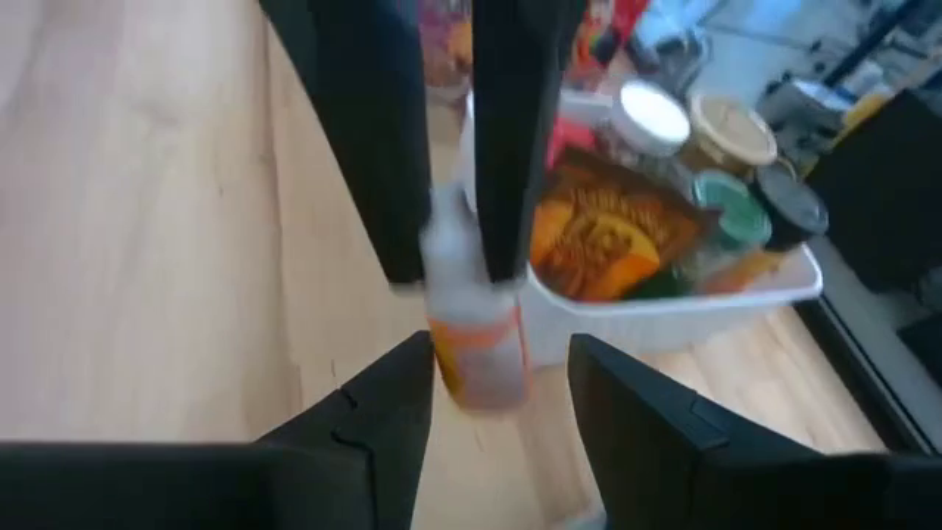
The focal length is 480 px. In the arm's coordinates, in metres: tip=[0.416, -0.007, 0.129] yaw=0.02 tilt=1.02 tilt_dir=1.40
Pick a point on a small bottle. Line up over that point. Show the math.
Small bottle: pixel (473, 308)
Going straight down, the gripper lands at: (513, 349)
Offset right in the image ~ -0.015 m
Offset up in the image ~ -0.003 m
Image right, in the arm's axes = (cos(yaw), sin(yaw)) = (cos(0.02), sin(0.02)) = (1.000, 0.020)
Image up, in the arm's axes = (-sin(yaw), cos(yaw)) = (-0.020, 1.000)
Move = offset right * image right + offset up * image up = -0.015 * (1.000, 0.020) + (-0.003) * (-0.020, 1.000) = (-0.015, -0.003) m
Target = tip + move = (0.416, -0.007) + (-0.015, -0.003) = (0.401, -0.010) m
Distance to move = sqrt((-0.015)**2 + (-0.003)**2) = 0.015 m
Lined up before the move (within 0.02 m)? 0.015 < 0.02, so yes
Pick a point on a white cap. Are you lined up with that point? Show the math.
White cap: pixel (649, 117)
Going straight down, the gripper lands at: (513, 349)
Offset right in the image ~ 0.104 m
Offset up in the image ~ 0.173 m
Image right, in the arm's axes = (cos(yaw), sin(yaw)) = (cos(0.02), sin(0.02)) = (1.000, 0.020)
Image up, in the arm's axes = (-sin(yaw), cos(yaw)) = (-0.020, 1.000)
Move = offset right * image right + offset up * image up = 0.104 * (1.000, 0.020) + 0.173 * (-0.020, 1.000) = (0.101, 0.175) m
Target = tip + move = (0.416, -0.007) + (0.101, 0.175) = (0.517, 0.168) m
Distance to move = sqrt(0.101**2 + 0.175**2) = 0.202 m
Lined up (within 0.02 m)? 0.202 >= 0.02, so no
